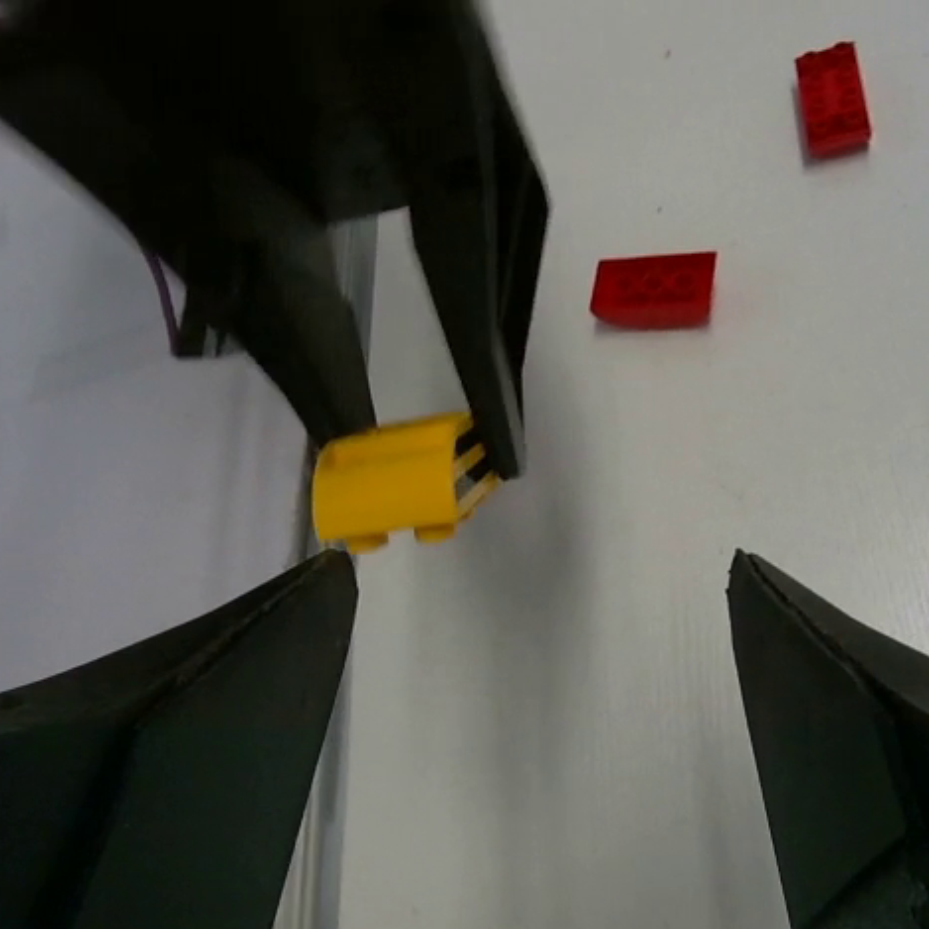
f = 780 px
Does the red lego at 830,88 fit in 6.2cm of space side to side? Yes.
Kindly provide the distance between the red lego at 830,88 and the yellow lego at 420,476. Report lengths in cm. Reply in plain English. A string stretched from the red lego at 830,88 to the yellow lego at 420,476 would measure 35.5cm.
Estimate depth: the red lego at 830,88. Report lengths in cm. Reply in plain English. The depth of the red lego at 830,88 is 40.1cm.
